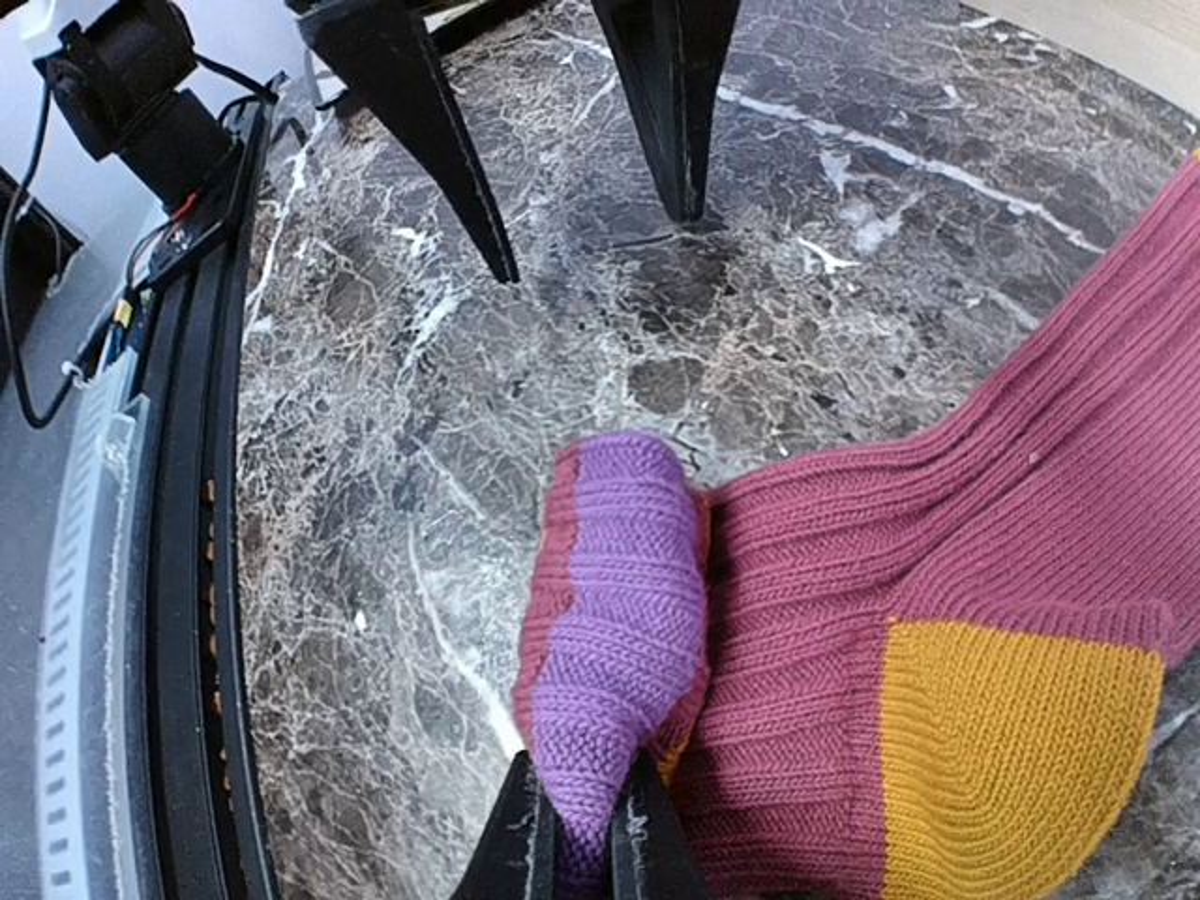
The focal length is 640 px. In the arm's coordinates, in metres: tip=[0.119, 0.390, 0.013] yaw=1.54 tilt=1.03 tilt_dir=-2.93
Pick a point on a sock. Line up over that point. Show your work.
Sock: at (947, 610)
Spot straight below the gripper: (610, 778)
Offset right in the picture ~ 0.060 m
Offset up in the picture ~ 0.020 m
Picture right, in the arm's axes = (cos(yaw), sin(yaw)) = (cos(1.54), sin(1.54)) = (0.031, 1.000)
Picture up, in the arm's axes = (-sin(yaw), cos(yaw)) = (-1.000, 0.031)
Move = offset right * picture right + offset up * picture up = 0.060 * (0.031, 1.000) + 0.020 * (-1.000, 0.031) = (-0.018, 0.061) m
New position = tip + move = (0.119, 0.390) + (-0.018, 0.061) = (0.101, 0.451) m
Distance to move = sqrt((-0.018)**2 + 0.061**2) = 0.064 m
Lined up to begin with (within 0.02 m)? 0.064 >= 0.02, so no
